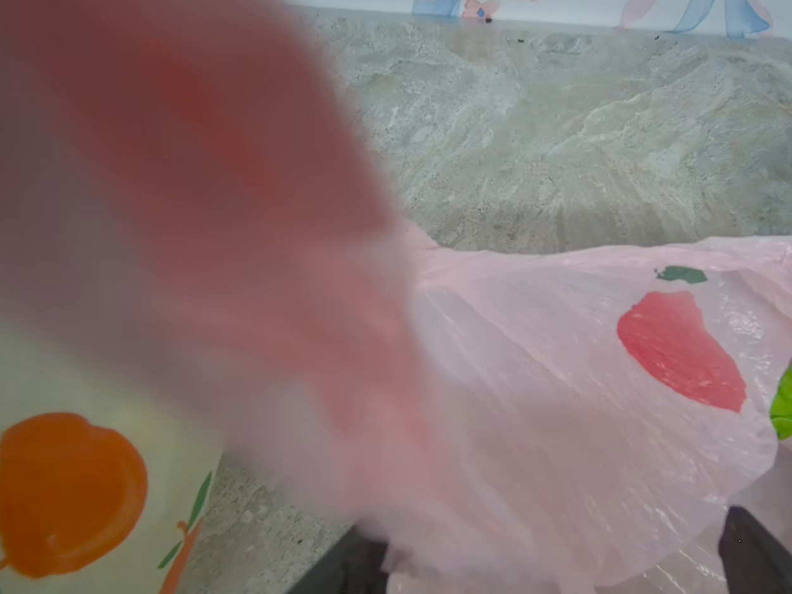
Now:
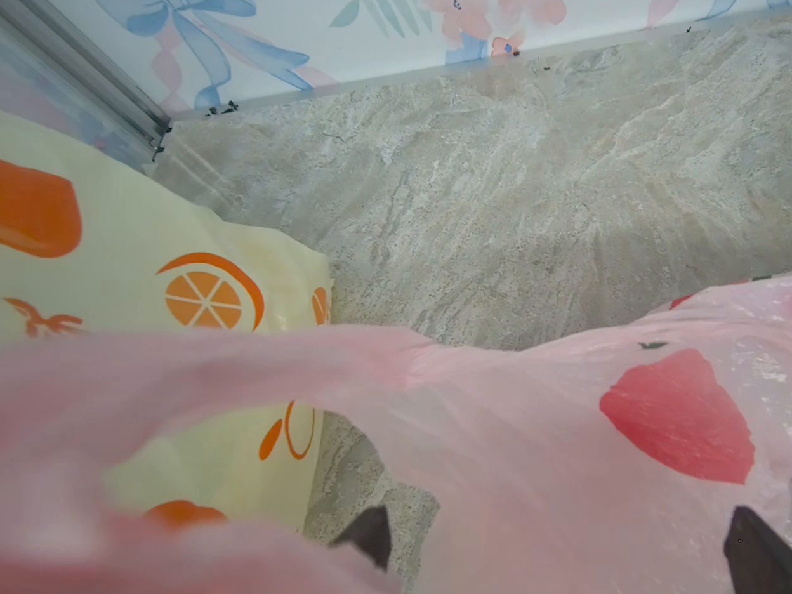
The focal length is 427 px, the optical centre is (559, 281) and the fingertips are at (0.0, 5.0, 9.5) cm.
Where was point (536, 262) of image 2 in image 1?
[497, 226]
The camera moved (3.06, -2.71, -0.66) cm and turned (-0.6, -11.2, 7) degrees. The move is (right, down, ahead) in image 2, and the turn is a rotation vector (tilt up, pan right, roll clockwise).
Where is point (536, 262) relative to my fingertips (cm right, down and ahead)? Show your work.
Same point in image 1: (497, 226)
Lens distortion: small
With the camera's turn undone = (497, 226) rotated by (0.6, 11.2, -7) degrees = (574, 225)
Shift in x = 574 - 536 = 38 px
Pixels from centre = 574 - 559 = 15 px
Depth = (focal length · move right - pixels from centre · move ahead) / shift = (427 · 3.06 - 15 · (-0.66)) / 38 = (1306.62 - (-9.9)) / 38 = 1316.52 / 38 = 34.6 cm
Right of the camera = (x - centre x) · depth / focal length = (536 - 559) · 34.6 / 427 = -1.9 cm
Down from the camera = (y - centre y) · depth / focal length = (262 - 281) · 34.6 / 427 = -1.5 cm
Offset = (right, down, depth) - fingertips = (-1.9, -1.5, 34.6) - (0.0, 5.0, 9.5) = (-1.9, -6.5, 25.1) cm
Would closing now pinch that exact spot? no
